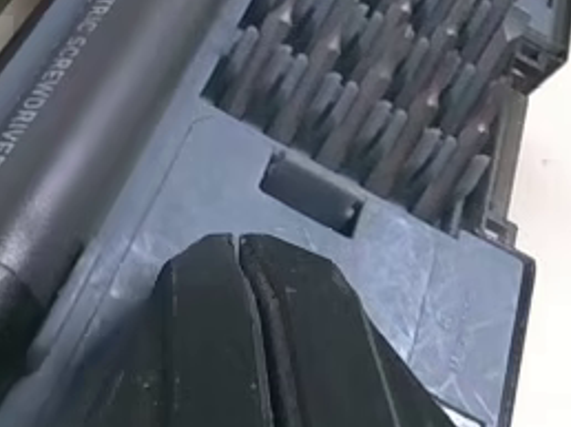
How far back from the lens is the grey driver handle at pixel column 89, row 85?
a. 0.109 m
b. 0.058 m
c. 0.206 m
d. 0.031 m
Answer: a
How far back from the lens is the spot at pixel column 299, row 394?
a. 0.066 m
b. 0.040 m
c. 0.024 m
d. 0.015 m
Answer: a
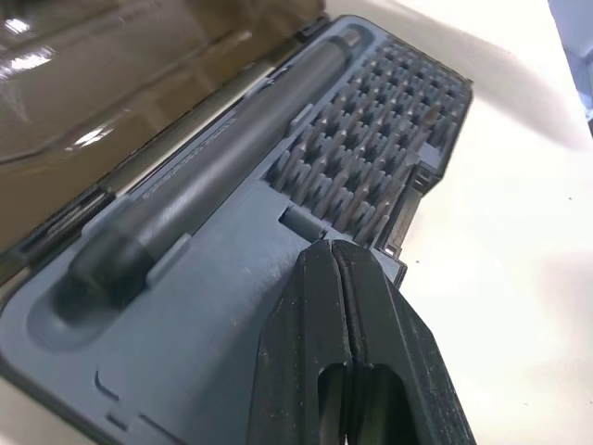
How far back from the lens is the spot at pixel column 410, row 31?
a. 0.156 m
b. 0.239 m
Answer: b
How far back from the lens is the spot at pixel column 9, row 285?
a. 0.045 m
b. 0.165 m
c. 0.087 m
Answer: c
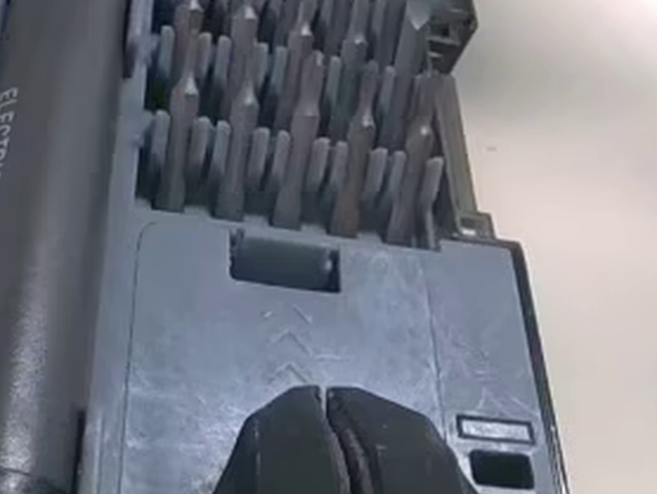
How far back from the lens is the grey electric screwdriver at pixel column 15, row 251?
a. 0.097 m
b. 0.068 m
c. 0.137 m
Answer: a
How far back from the lens is the spot at pixel column 244, row 251?
a. 0.120 m
b. 0.031 m
c. 0.061 m
d. 0.239 m
Answer: a
